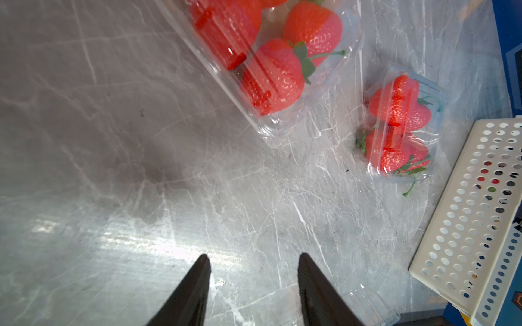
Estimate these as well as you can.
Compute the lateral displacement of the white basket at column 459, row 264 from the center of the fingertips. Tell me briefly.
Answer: 0.322 m right or so.
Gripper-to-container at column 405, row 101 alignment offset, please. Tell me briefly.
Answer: The move is 0.136 m right and 0.058 m up.
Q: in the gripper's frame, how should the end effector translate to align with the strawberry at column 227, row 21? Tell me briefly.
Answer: Translate 0.014 m left and 0.104 m up.
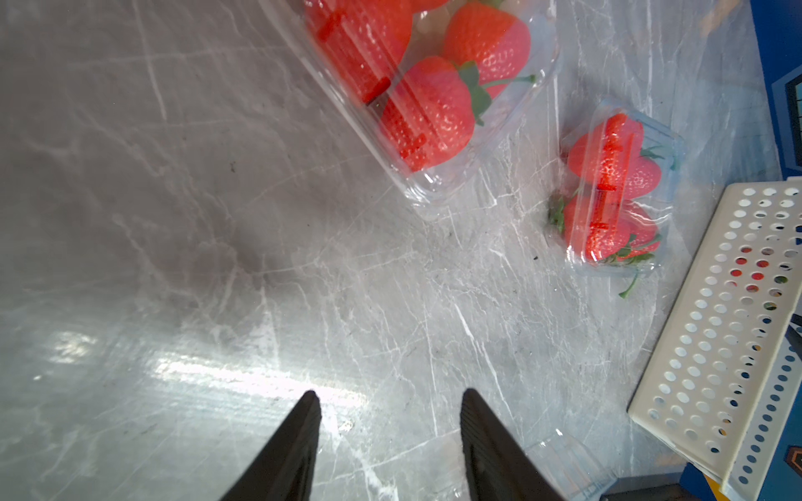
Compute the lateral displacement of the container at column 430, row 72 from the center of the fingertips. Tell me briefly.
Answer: 0.014 m right or so.
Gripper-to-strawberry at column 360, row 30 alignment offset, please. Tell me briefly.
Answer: The move is 0.011 m left and 0.106 m up.
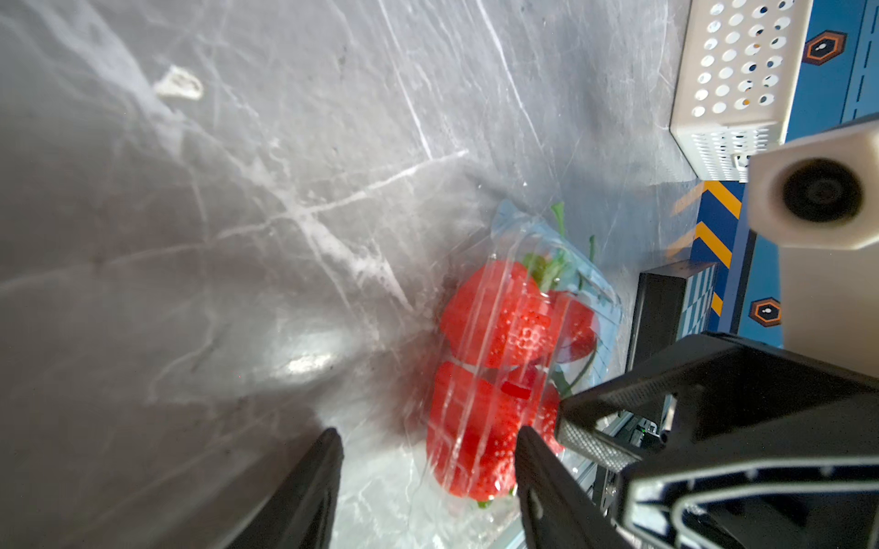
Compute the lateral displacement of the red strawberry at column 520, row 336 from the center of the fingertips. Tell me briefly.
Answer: 0.033 m right or so.
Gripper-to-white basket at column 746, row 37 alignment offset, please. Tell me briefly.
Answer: The move is 0.281 m right and 0.138 m up.
